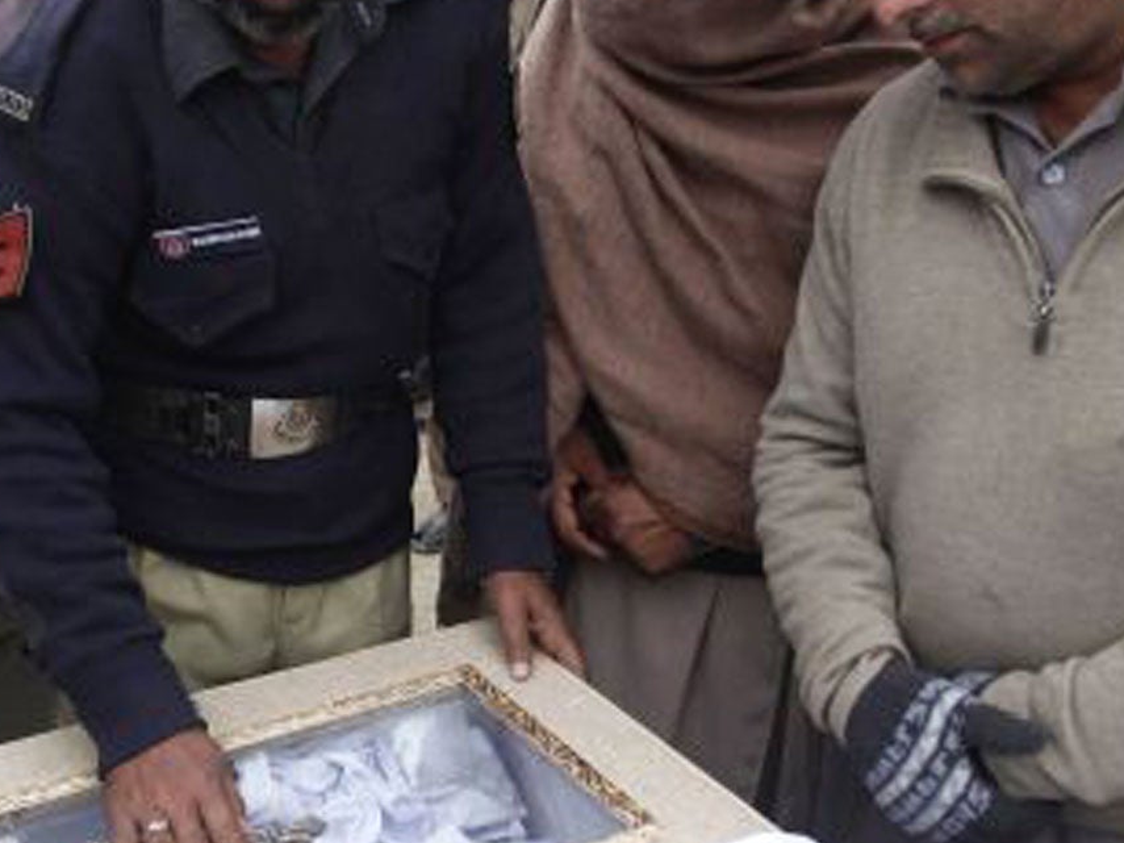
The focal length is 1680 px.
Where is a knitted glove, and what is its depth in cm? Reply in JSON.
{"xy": [941, 756], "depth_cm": 120.1}
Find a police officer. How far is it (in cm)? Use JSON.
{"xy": [255, 240], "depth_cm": 131.7}
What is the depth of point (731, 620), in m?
1.630
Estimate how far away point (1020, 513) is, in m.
1.206
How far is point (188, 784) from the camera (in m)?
1.119
